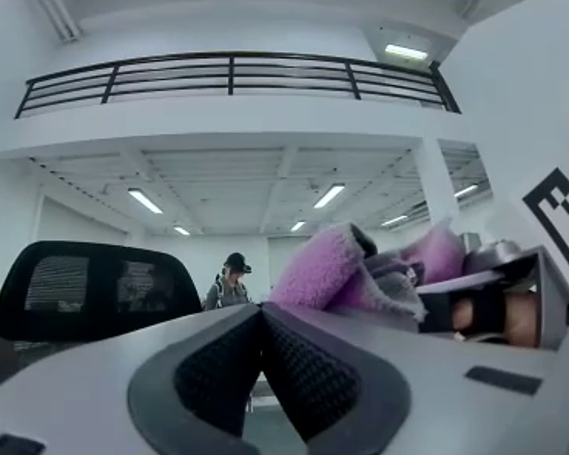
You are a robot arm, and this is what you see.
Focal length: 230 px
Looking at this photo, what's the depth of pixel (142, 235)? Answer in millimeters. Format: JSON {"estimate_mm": 4870}
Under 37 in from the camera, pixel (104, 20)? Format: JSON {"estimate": false}
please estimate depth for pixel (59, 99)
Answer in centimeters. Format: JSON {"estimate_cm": 174.7}
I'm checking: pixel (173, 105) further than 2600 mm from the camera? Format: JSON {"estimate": false}
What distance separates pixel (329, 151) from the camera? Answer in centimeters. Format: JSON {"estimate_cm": 266.8}
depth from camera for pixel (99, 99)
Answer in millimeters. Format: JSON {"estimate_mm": 1837}
